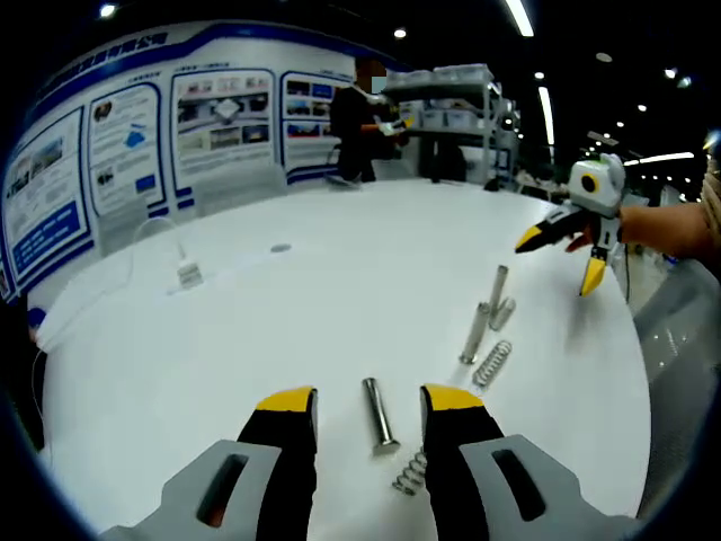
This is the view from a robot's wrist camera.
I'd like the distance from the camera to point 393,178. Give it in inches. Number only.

56.9

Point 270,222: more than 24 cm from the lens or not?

yes

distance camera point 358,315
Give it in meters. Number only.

0.246

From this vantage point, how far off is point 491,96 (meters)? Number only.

1.788

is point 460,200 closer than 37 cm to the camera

no

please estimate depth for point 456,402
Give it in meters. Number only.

0.083

